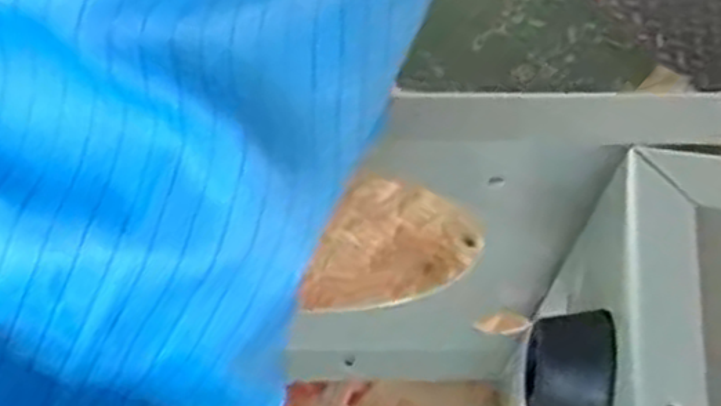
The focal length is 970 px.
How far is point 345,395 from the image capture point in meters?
0.41

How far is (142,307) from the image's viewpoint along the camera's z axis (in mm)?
166

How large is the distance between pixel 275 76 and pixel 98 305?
49mm

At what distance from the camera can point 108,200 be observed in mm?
158

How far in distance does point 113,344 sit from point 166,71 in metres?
0.05

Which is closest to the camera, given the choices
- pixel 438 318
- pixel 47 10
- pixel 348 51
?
pixel 47 10

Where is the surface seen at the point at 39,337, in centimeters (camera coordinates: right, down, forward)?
(-5.5, 2.3, 16.4)

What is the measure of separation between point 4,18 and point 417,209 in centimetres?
31.7

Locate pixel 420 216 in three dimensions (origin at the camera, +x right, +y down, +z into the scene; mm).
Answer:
(28, 6, 453)

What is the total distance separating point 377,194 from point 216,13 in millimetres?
301

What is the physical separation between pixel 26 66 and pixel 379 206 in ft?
1.00

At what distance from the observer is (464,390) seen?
1.356 ft

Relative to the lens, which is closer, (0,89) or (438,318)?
(0,89)

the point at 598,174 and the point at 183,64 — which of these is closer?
the point at 183,64

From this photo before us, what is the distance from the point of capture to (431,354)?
16.40 inches

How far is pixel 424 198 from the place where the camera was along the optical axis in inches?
17.88

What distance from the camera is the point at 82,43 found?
0.15 m

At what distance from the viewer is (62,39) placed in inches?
5.78

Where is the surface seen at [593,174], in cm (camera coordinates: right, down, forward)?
(6.8, -0.8, 28.6)

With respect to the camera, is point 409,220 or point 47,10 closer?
point 47,10

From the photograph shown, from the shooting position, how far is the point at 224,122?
0.513ft

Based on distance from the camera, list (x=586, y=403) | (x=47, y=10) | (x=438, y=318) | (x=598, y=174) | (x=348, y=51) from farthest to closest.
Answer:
1. (x=438, y=318)
2. (x=598, y=174)
3. (x=586, y=403)
4. (x=348, y=51)
5. (x=47, y=10)
